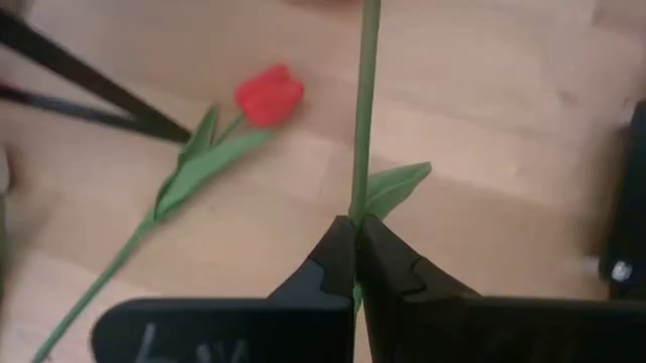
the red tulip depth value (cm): 21.7
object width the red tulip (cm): 4.3
